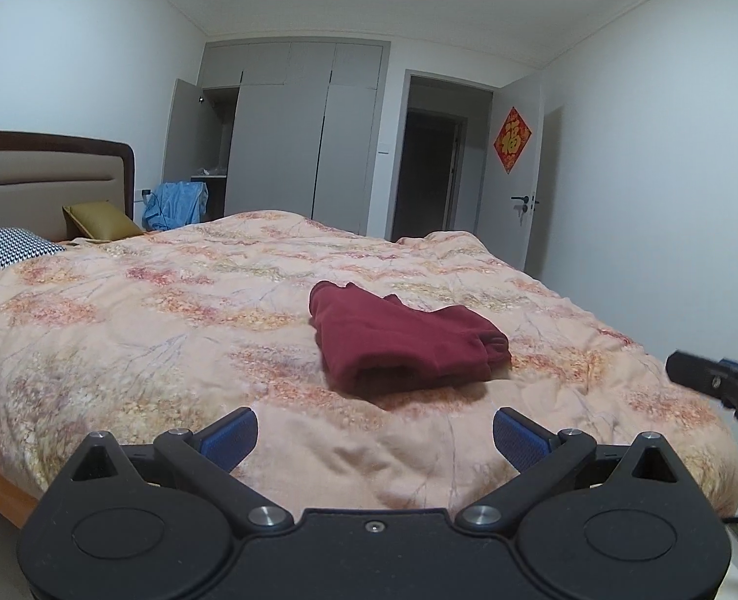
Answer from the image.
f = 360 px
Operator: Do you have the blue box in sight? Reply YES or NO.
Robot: NO
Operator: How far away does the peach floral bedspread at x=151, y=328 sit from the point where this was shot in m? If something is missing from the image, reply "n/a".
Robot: 0.449
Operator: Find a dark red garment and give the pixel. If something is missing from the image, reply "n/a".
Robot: x=405, y=343
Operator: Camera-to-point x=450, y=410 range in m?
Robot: 0.351
